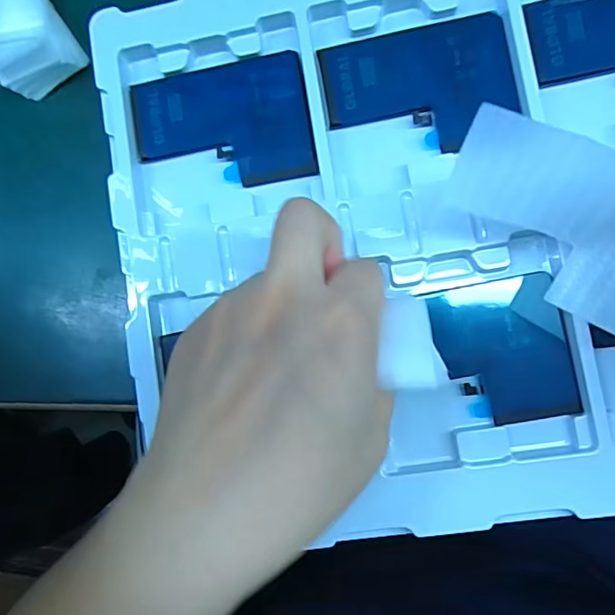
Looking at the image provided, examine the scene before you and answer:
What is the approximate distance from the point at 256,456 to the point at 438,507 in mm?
115

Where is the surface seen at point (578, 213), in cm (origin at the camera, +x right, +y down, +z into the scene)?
(10.5, -3.7, 19.1)

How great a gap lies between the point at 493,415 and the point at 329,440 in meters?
0.11

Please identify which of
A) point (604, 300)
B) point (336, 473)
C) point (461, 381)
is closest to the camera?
point (336, 473)

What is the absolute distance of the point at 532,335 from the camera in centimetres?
22.8

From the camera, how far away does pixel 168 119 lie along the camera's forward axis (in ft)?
0.84

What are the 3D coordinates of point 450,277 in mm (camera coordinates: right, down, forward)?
(70, -15, 241)

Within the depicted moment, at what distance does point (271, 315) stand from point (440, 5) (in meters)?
0.19

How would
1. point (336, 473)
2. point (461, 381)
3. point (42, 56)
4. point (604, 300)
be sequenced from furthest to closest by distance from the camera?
point (42, 56) → point (461, 381) → point (604, 300) → point (336, 473)

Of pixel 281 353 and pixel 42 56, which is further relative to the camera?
pixel 42 56

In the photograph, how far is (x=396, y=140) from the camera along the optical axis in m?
0.24

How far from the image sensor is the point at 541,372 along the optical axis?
22.7 centimetres

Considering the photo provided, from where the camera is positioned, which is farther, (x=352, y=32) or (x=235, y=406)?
(x=352, y=32)

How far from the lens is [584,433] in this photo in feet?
0.72

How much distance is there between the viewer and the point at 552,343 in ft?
0.74

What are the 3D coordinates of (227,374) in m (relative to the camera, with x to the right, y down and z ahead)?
(-0.026, 0.022, 0.161)

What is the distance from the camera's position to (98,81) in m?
0.26

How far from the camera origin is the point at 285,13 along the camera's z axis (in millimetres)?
249

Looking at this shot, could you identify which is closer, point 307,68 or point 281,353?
point 281,353

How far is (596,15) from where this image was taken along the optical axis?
0.772 feet

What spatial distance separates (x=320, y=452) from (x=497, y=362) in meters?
0.12

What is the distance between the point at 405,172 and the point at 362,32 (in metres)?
0.08

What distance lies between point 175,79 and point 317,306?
0.17 m
